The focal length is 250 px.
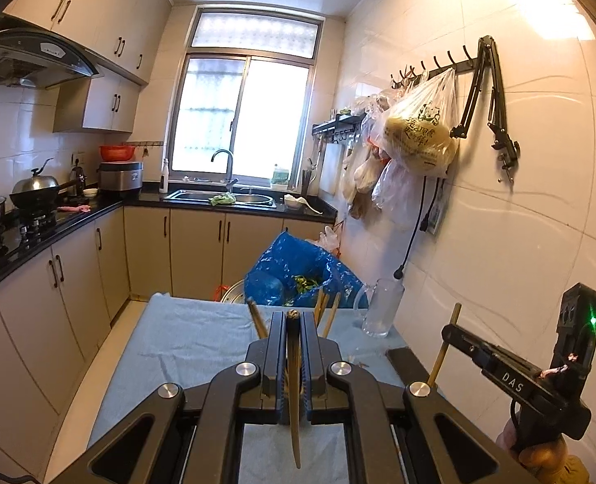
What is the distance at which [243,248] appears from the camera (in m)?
1.617

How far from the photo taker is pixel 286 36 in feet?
5.768

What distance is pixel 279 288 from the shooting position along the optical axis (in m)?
0.953

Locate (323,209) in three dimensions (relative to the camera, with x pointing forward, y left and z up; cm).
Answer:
(179.6, -18.5, 23.3)

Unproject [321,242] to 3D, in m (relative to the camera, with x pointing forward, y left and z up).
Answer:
(1.450, -0.137, -0.004)

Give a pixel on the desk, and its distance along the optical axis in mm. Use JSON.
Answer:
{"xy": [180, 341], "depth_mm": 489}

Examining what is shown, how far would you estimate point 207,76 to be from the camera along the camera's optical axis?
1.773 m

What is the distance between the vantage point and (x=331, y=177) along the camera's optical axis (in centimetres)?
173.4

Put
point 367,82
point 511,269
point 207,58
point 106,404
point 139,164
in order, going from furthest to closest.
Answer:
point 207,58 > point 139,164 > point 367,82 > point 511,269 > point 106,404

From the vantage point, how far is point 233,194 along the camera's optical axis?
70.18 inches

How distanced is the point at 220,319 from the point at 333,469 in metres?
0.445

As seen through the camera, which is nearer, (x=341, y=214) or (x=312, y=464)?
(x=312, y=464)

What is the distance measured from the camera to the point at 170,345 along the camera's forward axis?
1.535 feet

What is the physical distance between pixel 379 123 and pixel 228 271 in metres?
1.332

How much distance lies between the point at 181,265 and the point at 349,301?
1.198 metres

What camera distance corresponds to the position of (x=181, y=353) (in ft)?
1.496

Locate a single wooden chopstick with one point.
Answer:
(293,395)

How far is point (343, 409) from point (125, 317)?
6.145 feet

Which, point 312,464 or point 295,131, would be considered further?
point 295,131
